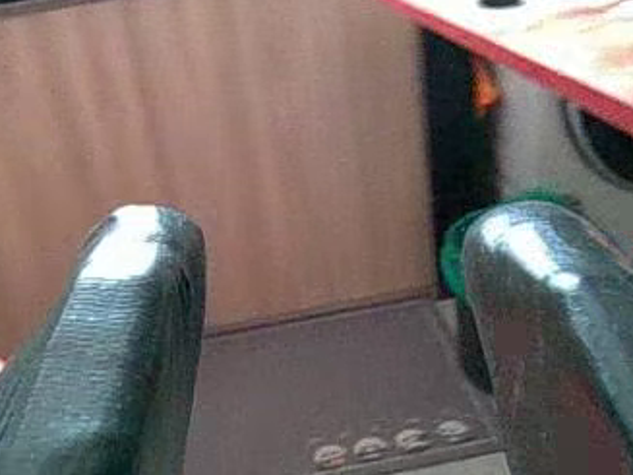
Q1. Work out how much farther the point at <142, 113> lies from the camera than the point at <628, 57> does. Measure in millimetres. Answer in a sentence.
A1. The additional distance from the camera to the point at <142, 113>, beyond the point at <628, 57>, is 746 mm.

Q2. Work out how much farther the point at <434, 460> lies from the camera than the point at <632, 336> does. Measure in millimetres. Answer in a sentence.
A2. The additional distance from the camera to the point at <434, 460>, beyond the point at <632, 336>, is 1079 mm.

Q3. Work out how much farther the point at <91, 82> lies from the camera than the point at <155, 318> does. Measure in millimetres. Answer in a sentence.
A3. The additional distance from the camera to the point at <91, 82>, beyond the point at <155, 318>, is 1167 mm.

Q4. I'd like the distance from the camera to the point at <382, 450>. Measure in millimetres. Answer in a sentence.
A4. In this image, the depth of the point at <382, 450> is roughly 1175 mm.

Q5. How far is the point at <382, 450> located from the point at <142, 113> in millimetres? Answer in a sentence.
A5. The vector from the point at <382, 450> to the point at <142, 113> has a length of 652 mm.

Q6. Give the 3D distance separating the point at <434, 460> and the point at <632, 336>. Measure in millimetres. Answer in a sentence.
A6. The actual distance between the point at <434, 460> and the point at <632, 336> is close to 1132 mm.

